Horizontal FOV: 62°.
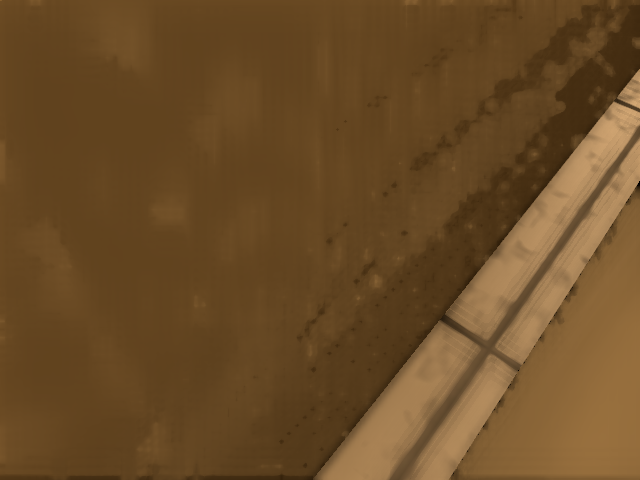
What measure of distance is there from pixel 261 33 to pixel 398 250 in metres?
0.168

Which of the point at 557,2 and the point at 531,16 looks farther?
the point at 557,2

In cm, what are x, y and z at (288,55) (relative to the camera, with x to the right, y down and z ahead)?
(-0.6, -3.7, 10.7)

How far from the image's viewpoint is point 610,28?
0.394 m

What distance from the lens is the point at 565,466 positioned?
3.23 inches

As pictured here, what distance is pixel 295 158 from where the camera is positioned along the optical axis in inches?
5.16

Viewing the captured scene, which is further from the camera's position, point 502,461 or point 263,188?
point 502,461

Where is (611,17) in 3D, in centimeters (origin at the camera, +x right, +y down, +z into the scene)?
(20.2, -15.4, 37.3)

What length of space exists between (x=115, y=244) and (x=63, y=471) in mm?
63

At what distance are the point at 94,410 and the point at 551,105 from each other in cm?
35.1

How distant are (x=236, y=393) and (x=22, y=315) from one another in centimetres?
10.6

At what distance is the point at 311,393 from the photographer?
0.873ft

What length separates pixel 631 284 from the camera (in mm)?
140

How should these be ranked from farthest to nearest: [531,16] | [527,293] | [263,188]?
[527,293], [531,16], [263,188]

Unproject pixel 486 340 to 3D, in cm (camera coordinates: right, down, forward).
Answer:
(15.2, 9.2, 49.0)

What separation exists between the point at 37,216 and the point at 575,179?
0.648m

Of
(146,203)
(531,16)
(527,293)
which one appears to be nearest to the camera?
(146,203)

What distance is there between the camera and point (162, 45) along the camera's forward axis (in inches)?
3.20

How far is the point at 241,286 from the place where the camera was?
14.4cm

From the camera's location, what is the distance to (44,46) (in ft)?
0.220

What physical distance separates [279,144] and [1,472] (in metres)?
0.087

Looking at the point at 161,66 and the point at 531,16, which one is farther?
the point at 531,16

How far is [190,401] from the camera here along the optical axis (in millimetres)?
158
